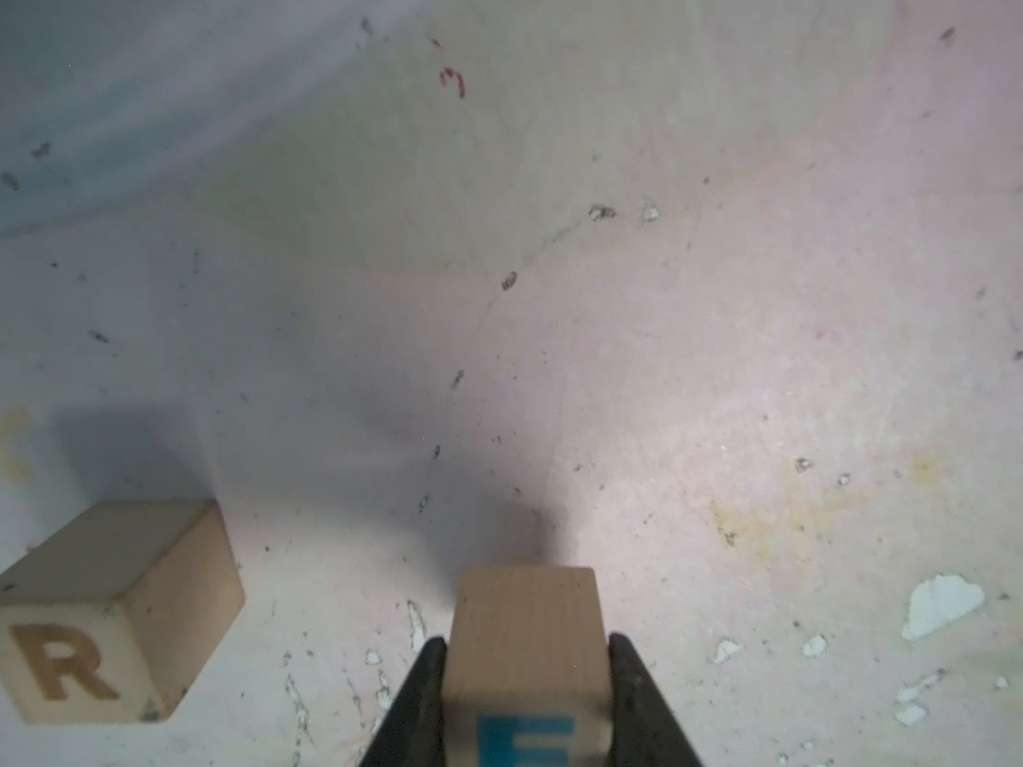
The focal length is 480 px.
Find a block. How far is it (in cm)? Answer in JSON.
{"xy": [102, 623], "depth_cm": 8.8}
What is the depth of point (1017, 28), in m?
0.077
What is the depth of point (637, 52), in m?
0.079
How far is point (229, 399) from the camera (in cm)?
10.1
